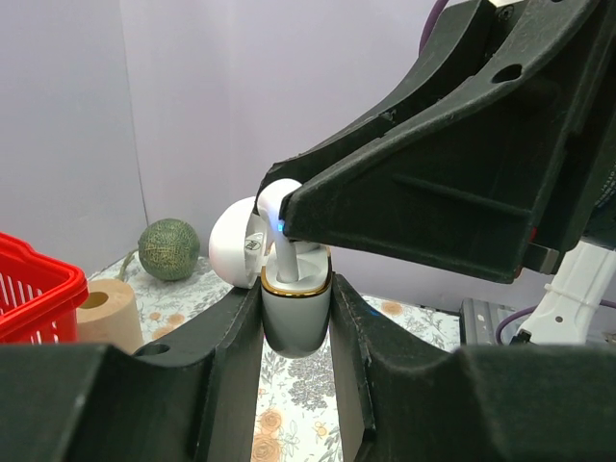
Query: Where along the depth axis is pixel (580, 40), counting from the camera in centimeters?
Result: That's 11 centimetres.
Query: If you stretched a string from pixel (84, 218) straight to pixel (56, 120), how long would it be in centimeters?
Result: The distance is about 19 centimetres.
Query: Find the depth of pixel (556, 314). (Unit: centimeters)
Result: Roughly 41 centimetres.
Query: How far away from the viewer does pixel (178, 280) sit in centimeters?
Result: 77 centimetres.
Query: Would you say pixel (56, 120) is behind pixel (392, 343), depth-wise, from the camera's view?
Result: yes
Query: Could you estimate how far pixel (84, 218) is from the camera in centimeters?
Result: The camera is 75 centimetres from pixel (84, 218).
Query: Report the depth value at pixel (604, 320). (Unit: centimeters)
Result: Estimated at 67 centimetres.
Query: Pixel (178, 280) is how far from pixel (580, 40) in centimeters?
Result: Looks like 75 centimetres.
